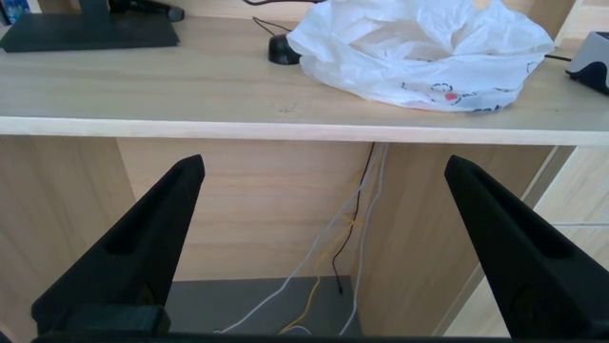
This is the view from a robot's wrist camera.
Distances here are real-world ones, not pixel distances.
I'm wondering how far point (305, 287) is from point (38, 141). roughly 951 millimeters
I'm wondering how far point (425, 26) is from point (347, 274). roughly 995 millimeters
I'm wondering how far point (61, 67) is from point (550, 211). roughly 715 millimeters
Which one is less deep in the scene, point (38, 141) or point (425, 26)? point (425, 26)
